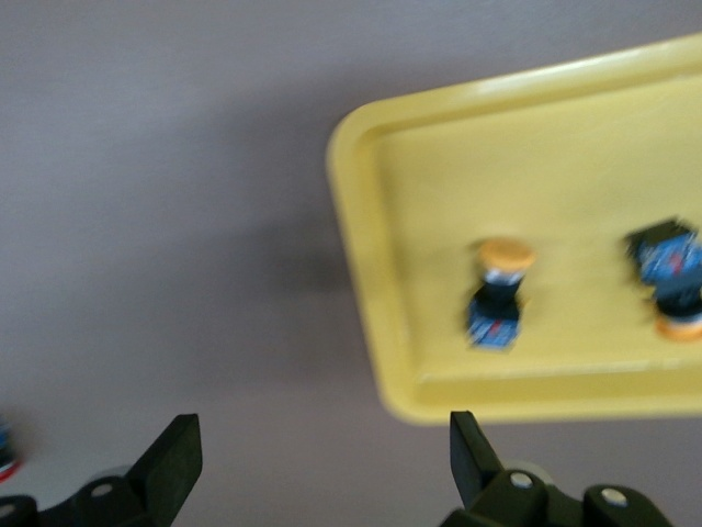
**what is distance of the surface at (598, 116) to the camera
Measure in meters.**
0.267

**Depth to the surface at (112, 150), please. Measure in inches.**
13.0

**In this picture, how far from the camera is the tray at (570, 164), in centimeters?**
28.2

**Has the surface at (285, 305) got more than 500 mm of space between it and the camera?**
no

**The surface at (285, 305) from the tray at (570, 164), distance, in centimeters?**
24.4

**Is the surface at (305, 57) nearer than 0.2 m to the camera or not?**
no

